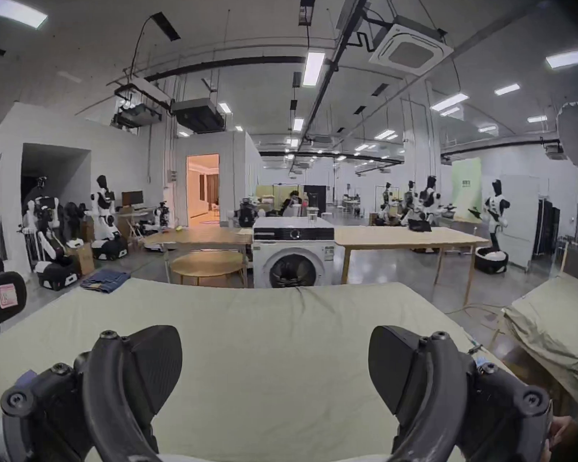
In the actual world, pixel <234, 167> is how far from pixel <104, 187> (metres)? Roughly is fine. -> 3.99 metres
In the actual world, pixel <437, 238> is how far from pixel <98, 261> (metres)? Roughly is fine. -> 4.94 metres
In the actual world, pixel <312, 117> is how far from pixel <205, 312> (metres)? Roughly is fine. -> 6.93 metres
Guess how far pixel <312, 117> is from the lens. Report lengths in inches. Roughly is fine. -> 245 inches
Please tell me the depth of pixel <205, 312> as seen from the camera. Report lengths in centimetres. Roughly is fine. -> 80 centimetres
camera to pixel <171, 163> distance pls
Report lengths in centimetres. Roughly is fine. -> 556 centimetres
